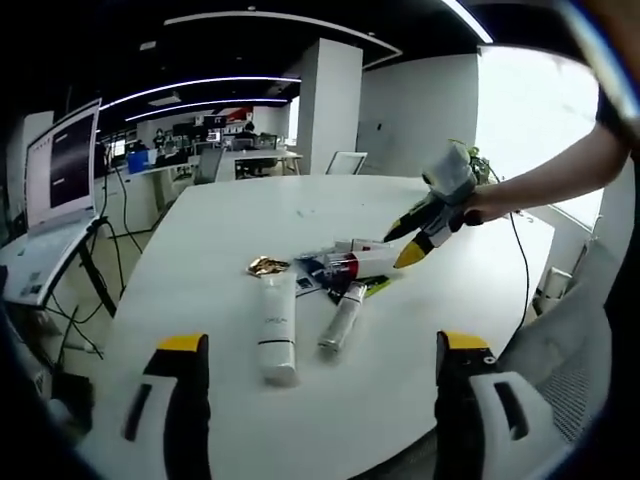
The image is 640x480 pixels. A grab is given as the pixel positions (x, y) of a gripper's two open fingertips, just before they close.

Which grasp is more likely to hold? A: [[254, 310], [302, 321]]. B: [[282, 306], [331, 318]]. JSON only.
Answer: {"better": "A", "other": "finger_hits_object"}

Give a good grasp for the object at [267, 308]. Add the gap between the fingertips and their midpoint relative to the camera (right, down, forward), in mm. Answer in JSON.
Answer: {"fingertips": [[254, 311], [302, 313]], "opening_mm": 69, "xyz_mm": [-64, 103, 277]}

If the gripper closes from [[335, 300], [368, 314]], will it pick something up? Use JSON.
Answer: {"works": true}

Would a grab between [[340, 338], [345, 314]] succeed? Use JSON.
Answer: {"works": false, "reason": "too_narrow"}

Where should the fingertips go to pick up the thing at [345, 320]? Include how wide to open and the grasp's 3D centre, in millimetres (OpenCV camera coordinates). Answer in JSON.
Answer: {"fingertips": [[329, 313], [362, 324]], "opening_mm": 50, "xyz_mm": [30, 110, 274]}

